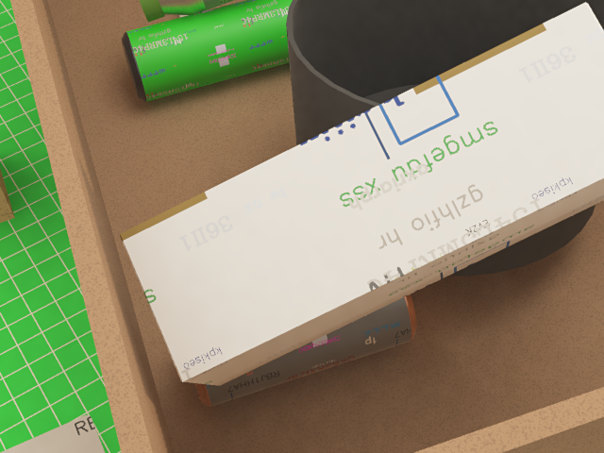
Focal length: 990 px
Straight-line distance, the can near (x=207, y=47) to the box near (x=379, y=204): 0.329m.
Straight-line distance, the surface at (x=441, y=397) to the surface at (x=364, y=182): 0.207m.
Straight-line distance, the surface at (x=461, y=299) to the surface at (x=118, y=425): 0.326m.
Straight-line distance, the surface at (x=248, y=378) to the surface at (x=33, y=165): 0.263m.
